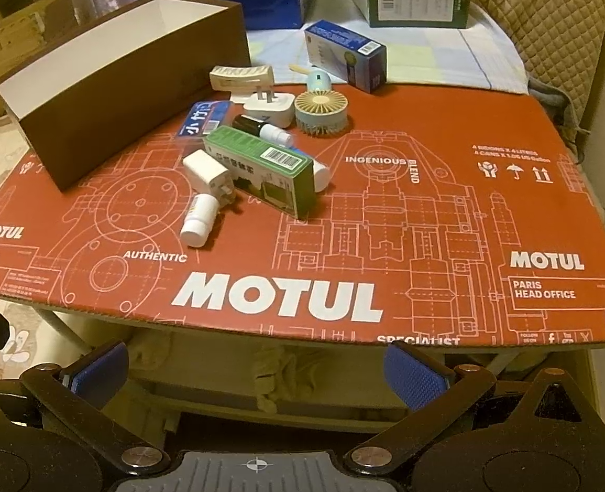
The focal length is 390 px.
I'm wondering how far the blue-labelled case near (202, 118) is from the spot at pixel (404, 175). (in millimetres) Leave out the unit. 240
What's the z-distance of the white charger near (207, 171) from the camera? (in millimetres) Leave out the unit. 365
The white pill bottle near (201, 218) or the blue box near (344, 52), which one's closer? white pill bottle
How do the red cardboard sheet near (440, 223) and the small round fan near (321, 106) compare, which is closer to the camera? red cardboard sheet
